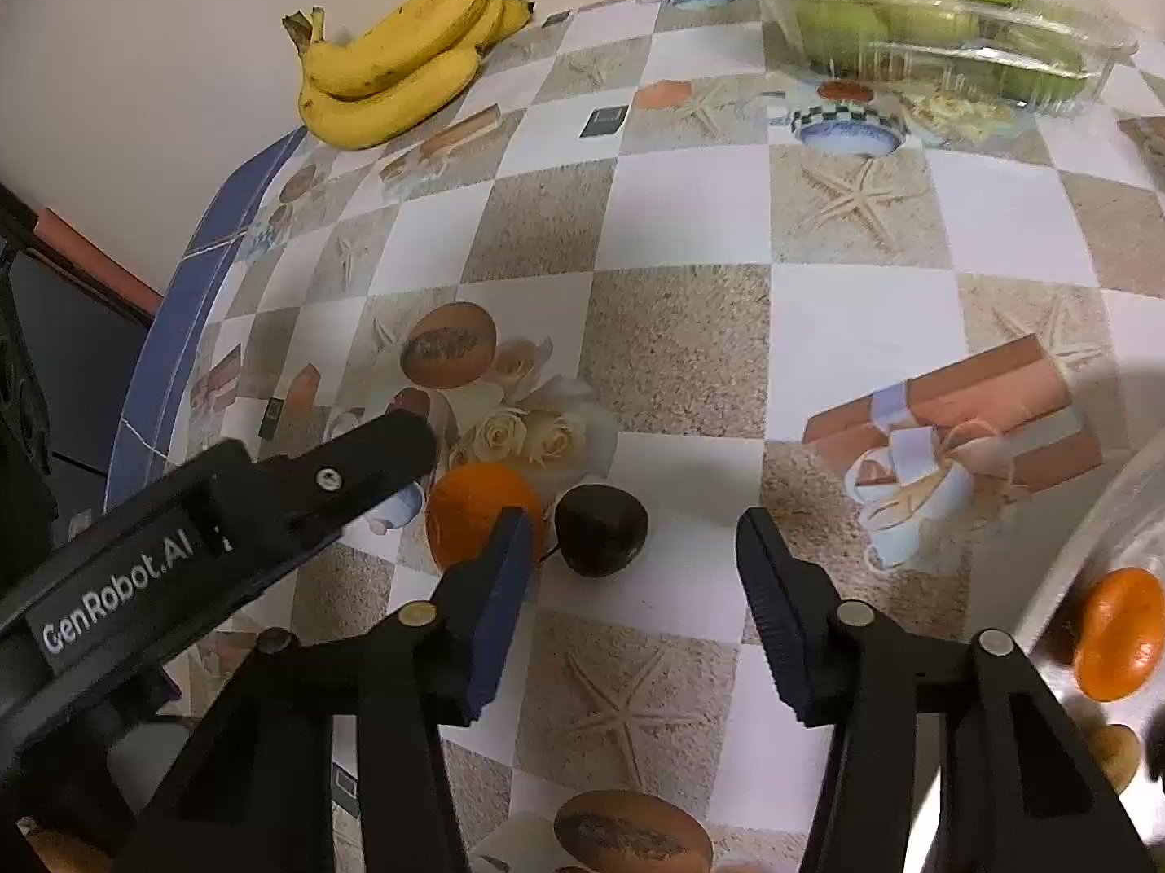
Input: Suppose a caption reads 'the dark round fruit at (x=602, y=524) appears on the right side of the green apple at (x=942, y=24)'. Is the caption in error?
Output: Yes
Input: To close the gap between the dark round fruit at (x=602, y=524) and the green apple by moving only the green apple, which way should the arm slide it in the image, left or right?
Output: Left
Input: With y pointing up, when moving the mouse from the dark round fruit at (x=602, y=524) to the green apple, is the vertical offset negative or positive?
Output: Positive
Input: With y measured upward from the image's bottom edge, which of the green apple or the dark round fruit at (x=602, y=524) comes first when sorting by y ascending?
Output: The dark round fruit
